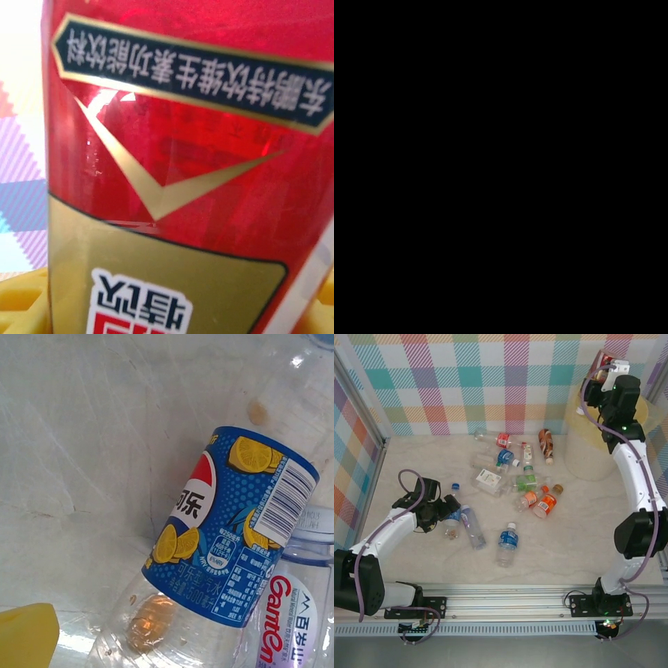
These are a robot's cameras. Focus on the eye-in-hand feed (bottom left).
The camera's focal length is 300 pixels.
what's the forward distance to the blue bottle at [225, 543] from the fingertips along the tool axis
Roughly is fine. 3cm
